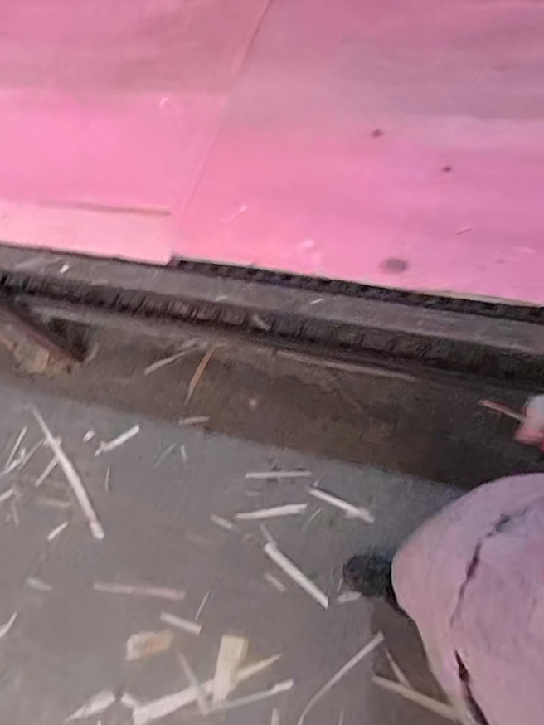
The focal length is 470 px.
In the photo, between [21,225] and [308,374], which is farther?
[308,374]

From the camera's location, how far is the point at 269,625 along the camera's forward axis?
1400mm

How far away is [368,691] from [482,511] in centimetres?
104.0

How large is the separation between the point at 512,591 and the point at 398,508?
1.141m

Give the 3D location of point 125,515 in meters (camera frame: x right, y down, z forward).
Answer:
(-0.480, 0.501, 1.549)

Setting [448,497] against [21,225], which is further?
[448,497]

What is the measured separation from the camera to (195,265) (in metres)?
1.007

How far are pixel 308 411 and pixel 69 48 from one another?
4.464 feet

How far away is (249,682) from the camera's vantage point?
53.00 inches

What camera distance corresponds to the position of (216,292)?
38.90 inches

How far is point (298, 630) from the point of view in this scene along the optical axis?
1.395 metres

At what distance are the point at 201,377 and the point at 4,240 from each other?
0.772 metres

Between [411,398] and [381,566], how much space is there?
20.11 inches

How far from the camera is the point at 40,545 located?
154.6 cm

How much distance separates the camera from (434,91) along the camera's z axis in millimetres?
1255

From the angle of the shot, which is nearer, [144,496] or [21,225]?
[21,225]

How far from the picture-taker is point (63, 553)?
1.522m

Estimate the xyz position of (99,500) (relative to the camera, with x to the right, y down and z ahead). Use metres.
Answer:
(-0.575, 0.459, 1.571)

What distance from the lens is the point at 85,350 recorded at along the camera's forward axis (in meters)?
1.839

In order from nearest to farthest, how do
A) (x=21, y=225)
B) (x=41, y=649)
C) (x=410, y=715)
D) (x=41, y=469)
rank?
(x=21, y=225), (x=410, y=715), (x=41, y=649), (x=41, y=469)

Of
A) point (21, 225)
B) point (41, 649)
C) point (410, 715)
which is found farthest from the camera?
point (41, 649)

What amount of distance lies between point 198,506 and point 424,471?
739 millimetres

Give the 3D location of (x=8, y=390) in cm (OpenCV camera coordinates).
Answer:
(-107.0, 11.3, 192.1)
